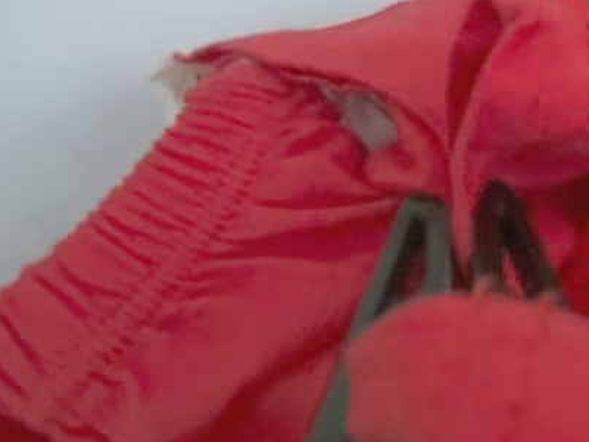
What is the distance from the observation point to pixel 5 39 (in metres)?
0.220

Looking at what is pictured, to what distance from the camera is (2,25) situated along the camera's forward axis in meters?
0.220

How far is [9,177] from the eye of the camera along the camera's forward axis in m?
0.220

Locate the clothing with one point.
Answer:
(167,321)

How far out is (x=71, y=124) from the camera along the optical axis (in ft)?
0.735
